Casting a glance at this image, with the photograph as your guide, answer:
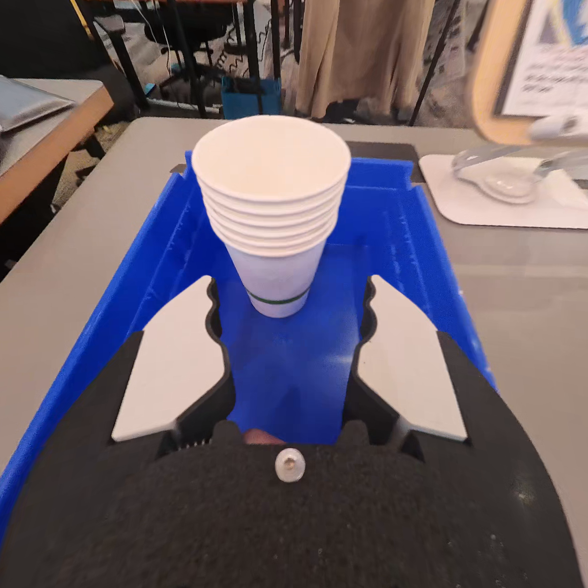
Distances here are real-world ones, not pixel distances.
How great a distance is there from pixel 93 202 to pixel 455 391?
17.88 inches

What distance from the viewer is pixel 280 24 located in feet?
7.135

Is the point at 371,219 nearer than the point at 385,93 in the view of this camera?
Yes

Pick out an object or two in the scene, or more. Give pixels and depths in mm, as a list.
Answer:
- blue plastic bin [397, 229]: 232 mm

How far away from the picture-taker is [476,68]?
0.205 m

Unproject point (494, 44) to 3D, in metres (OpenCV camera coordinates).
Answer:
(0.159, -0.198, 0.196)

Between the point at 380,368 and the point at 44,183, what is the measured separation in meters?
0.549

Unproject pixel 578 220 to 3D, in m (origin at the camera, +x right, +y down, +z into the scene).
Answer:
(0.386, -0.100, 0.335)

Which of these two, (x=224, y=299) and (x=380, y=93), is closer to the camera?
(x=224, y=299)

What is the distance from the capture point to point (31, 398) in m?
0.209

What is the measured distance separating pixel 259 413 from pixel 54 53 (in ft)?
5.674

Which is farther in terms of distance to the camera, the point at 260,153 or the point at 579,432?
the point at 579,432

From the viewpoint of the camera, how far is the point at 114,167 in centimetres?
38.9

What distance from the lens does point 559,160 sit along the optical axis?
0.356 m

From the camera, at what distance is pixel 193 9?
1.605m

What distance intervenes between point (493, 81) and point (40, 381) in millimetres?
465

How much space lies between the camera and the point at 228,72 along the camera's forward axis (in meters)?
2.150

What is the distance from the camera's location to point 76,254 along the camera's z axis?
294 mm
